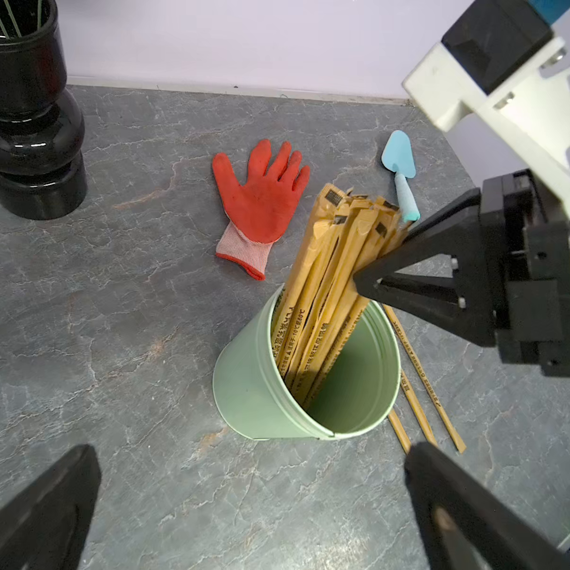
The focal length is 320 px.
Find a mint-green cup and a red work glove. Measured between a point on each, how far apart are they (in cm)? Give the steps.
Mint-green cup: pixel (259, 408), depth ≈ 23.0 cm
Red work glove: pixel (259, 204), depth ≈ 43.9 cm
Difference in the image plane ≈ 18.3 cm
Depth difference = 43.9 - 23.0 = 20.9 cm
Total distance = √(difference in the image plane² + depth difference²) = √(18.3² + 20.9²) = 27.8 cm
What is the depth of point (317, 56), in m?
0.57
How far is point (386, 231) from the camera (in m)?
0.18
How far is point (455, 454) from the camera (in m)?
0.39
